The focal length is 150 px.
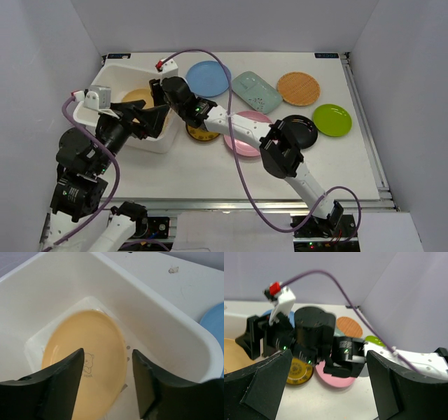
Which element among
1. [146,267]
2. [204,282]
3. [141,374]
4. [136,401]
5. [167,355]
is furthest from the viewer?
[146,267]

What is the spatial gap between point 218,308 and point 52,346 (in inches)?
14.11

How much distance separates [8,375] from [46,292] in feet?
0.57

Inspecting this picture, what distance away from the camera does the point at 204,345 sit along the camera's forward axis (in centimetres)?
15.1

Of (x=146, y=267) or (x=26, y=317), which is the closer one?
(x=26, y=317)

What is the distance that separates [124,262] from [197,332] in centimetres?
38.7

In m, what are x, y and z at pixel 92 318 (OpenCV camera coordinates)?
(-0.035, -0.032, 0.265)

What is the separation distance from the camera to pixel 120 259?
47.5cm

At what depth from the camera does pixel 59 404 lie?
8.5 centimetres

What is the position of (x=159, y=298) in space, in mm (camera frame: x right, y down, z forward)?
(61, -47, 186)

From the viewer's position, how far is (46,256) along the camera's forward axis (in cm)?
26.9

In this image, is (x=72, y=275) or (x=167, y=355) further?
(x=72, y=275)

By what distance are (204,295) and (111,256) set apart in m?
0.31

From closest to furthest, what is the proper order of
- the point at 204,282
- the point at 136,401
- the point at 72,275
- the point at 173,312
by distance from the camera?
the point at 173,312 → the point at 136,401 → the point at 72,275 → the point at 204,282

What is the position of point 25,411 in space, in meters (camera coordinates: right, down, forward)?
(-0.034, 0.030, 0.058)

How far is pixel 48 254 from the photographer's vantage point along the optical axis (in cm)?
26.9

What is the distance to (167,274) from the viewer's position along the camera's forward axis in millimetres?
411

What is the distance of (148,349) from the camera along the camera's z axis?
11.78 inches

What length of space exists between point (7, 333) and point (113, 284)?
0.804 ft

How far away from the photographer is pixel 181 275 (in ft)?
1.31

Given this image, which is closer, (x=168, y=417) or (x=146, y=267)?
(x=168, y=417)

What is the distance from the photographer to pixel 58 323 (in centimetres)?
37.7

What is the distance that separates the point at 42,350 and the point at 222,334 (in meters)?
0.41
